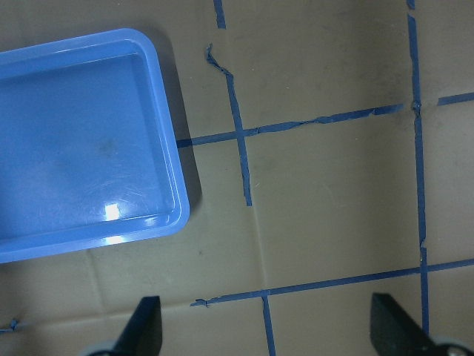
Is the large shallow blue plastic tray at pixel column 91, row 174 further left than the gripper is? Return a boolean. true
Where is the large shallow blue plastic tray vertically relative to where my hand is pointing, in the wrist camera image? up by 2.7 centimeters
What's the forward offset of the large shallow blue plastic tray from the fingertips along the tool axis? 31.9 centimeters
